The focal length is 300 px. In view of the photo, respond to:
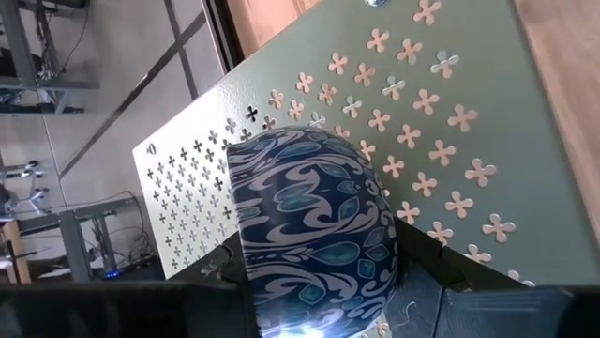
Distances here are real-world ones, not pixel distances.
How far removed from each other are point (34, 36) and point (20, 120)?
3.239 ft

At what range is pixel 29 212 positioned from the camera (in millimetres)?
3232

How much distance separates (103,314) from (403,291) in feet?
0.219

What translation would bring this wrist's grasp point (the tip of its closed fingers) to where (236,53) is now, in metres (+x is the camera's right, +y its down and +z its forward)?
(-0.083, -0.151, 0.229)

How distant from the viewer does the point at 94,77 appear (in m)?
2.776

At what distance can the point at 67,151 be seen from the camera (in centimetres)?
353.3

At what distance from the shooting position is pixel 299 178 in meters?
0.078

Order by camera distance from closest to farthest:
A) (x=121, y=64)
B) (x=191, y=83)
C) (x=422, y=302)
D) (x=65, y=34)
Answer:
(x=422, y=302), (x=191, y=83), (x=121, y=64), (x=65, y=34)

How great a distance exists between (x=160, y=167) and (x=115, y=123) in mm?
2951

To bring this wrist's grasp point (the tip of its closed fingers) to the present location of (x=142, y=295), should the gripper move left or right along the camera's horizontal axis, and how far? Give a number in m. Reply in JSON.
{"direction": "left", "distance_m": 0.029}

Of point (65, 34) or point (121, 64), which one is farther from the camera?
point (65, 34)

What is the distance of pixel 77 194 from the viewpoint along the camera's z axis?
358.2 centimetres

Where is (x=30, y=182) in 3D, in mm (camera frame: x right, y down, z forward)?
(-2990, 117, 3303)

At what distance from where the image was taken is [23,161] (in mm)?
3278

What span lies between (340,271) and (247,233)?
2.5 centimetres

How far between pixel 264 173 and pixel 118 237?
3455 mm

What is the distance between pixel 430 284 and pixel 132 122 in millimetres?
2804

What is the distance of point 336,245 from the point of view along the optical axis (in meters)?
0.075

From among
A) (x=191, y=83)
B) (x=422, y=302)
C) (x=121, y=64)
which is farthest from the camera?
(x=121, y=64)

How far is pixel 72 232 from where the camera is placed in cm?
258.9

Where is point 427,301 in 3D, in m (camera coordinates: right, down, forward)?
(0.027, 0.028, 0.066)

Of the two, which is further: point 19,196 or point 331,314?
point 19,196

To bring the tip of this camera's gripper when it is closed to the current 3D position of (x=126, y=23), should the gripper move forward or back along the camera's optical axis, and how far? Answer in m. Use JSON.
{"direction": "forward", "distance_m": 2.151}

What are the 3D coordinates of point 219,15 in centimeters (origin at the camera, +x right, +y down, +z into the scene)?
(-9.3, -17.8, 34.3)

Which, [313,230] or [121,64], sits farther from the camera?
[121,64]

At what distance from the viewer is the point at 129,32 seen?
7.363ft

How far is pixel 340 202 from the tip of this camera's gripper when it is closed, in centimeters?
3.3
